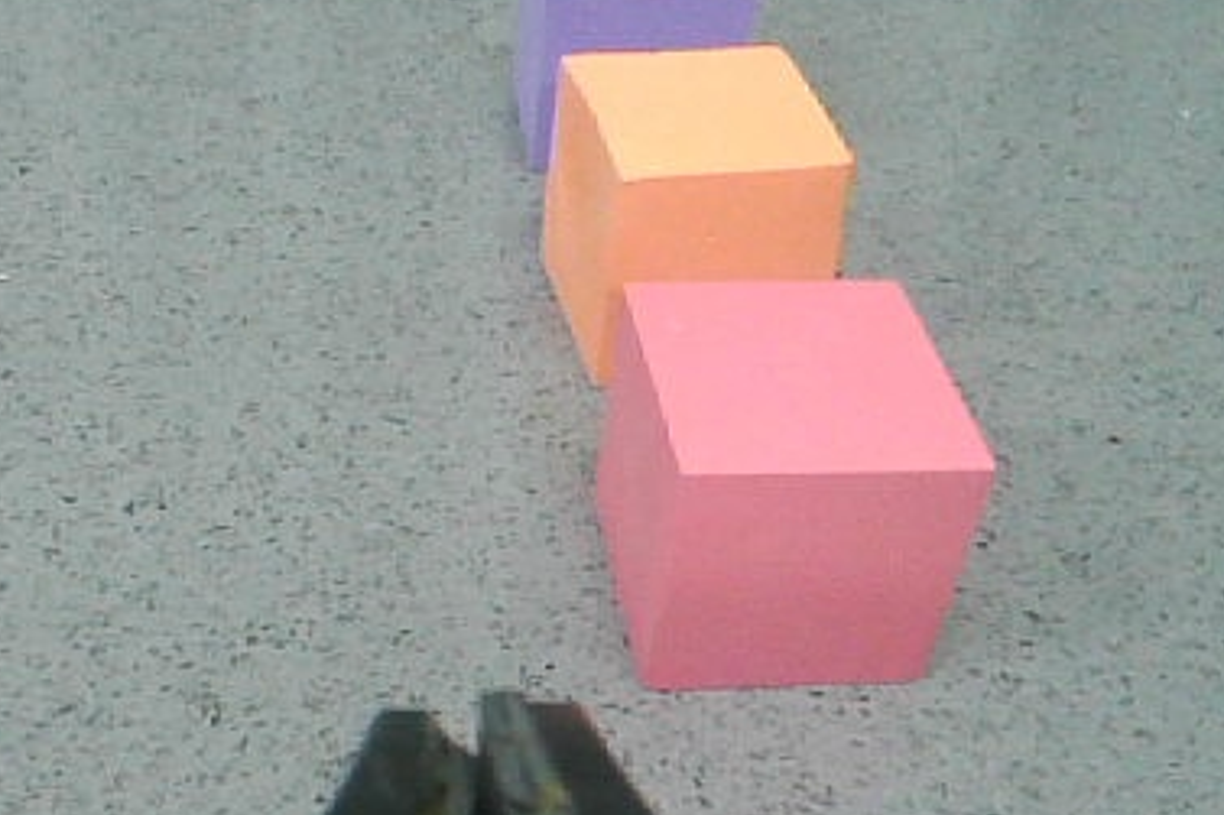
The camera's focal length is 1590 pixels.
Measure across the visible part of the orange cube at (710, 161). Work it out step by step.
True size ≈ 8.1 cm
Opposite edges: (545, 237), (822, 110)
Apparent size = √((822 - 545)² + (237 - 110)²) = 305 px
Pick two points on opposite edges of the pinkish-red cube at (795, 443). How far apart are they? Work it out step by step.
True size ≈ 8.3 cm
Opposite edges: (795, 280), (795, 683)
Apparent size = 683 - 280 = 403 px
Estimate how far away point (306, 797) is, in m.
0.30
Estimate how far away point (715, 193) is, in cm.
37.0
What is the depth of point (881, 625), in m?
0.32
